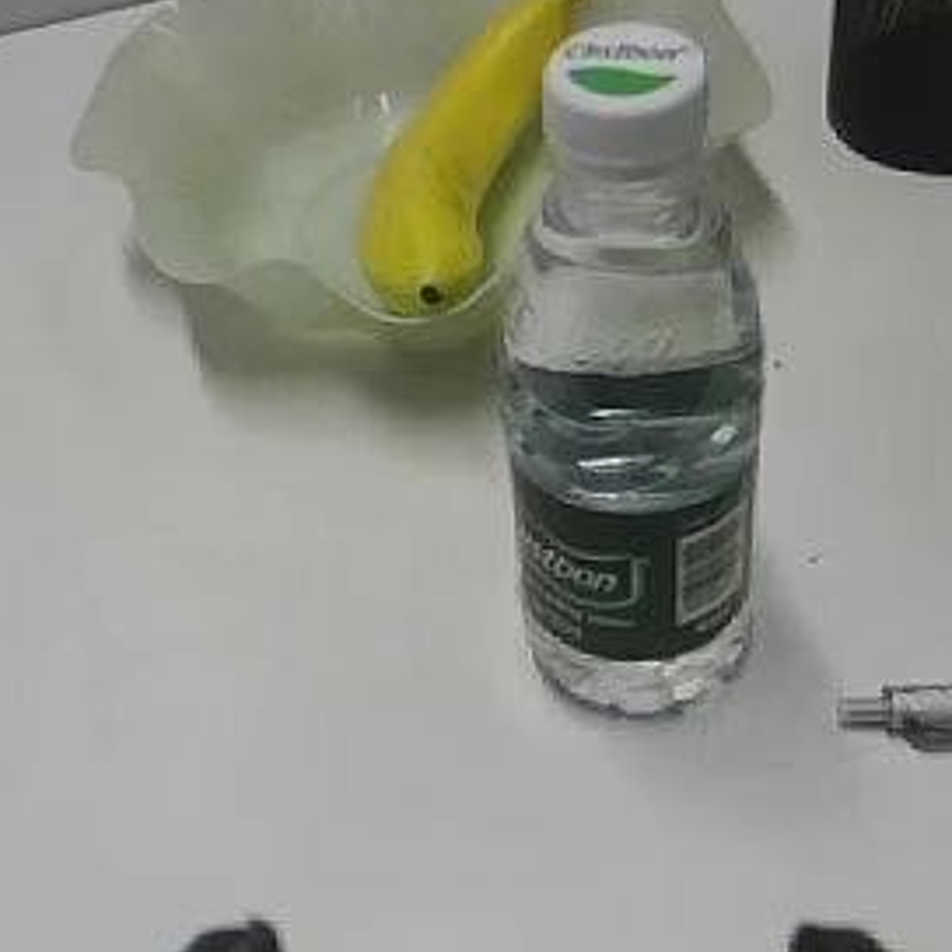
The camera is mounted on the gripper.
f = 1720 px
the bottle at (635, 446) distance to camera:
36.3 centimetres.
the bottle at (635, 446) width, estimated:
5.5 centimetres.
